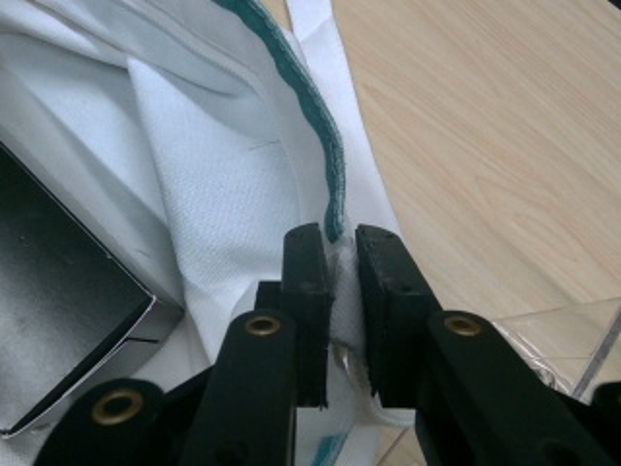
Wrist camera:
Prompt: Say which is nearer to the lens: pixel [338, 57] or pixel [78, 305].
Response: pixel [78, 305]

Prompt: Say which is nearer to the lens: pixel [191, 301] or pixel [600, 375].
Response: pixel [191, 301]

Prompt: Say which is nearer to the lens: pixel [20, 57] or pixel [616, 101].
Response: pixel [20, 57]

